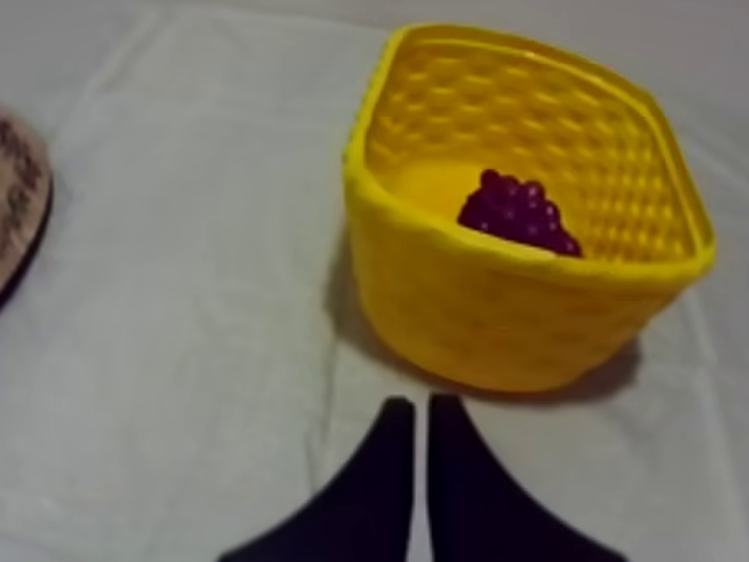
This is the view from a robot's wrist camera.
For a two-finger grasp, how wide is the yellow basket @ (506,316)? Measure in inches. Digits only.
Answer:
6.4
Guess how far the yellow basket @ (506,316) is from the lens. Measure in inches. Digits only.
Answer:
10.9
